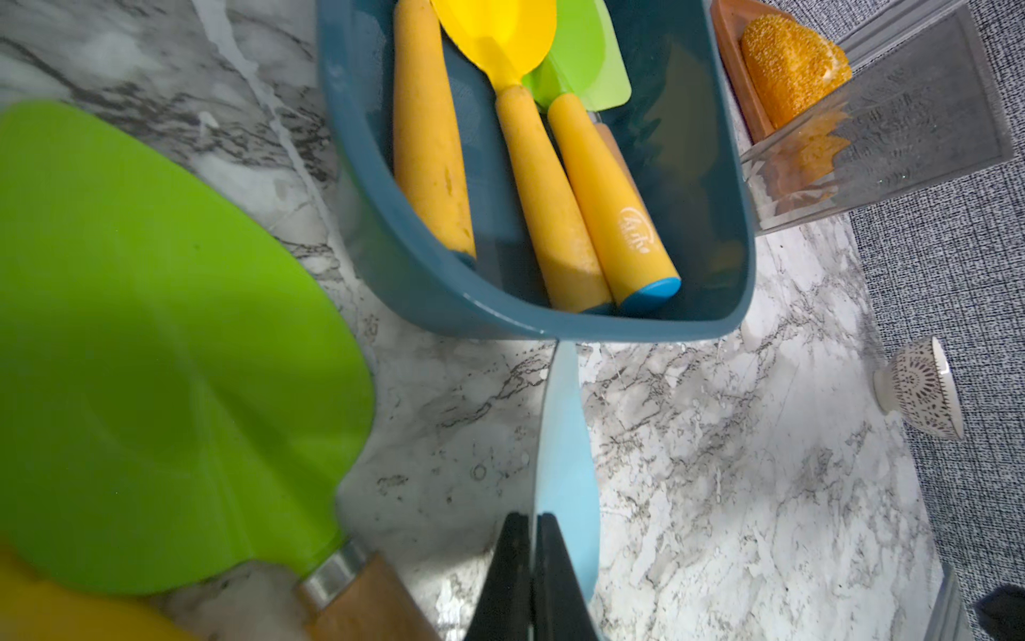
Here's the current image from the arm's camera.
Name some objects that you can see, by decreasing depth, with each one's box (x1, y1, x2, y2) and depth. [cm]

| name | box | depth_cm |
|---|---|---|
| white patterned cup | [873, 337, 964, 440] | 39.0 |
| orange sponge | [741, 14, 852, 128] | 34.8 |
| brown tray | [711, 0, 794, 143] | 34.7 |
| clear plastic container | [742, 0, 1013, 234] | 19.3 |
| green spatula | [523, 0, 631, 112] | 17.1 |
| yellow handled utensil | [524, 0, 681, 315] | 17.1 |
| yellow spoon | [432, 0, 612, 312] | 15.5 |
| yellow handled utensil | [393, 0, 476, 264] | 11.2 |

